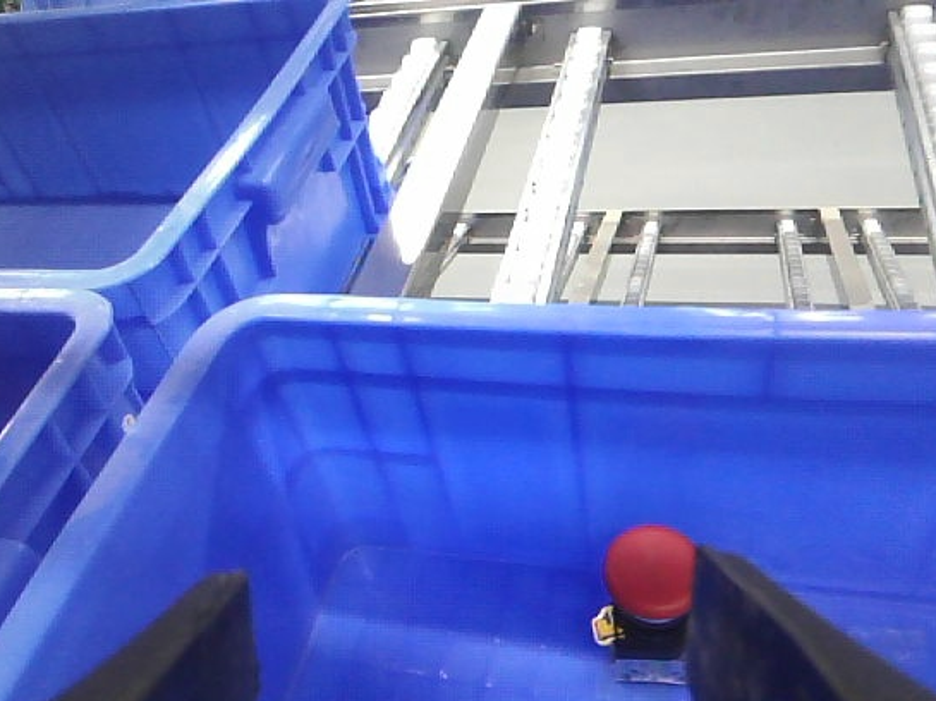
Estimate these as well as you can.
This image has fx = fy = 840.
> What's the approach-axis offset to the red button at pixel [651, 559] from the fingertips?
~17.2 centimetres
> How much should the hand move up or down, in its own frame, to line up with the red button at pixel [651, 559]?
9.6 centimetres down
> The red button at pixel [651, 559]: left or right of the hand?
right
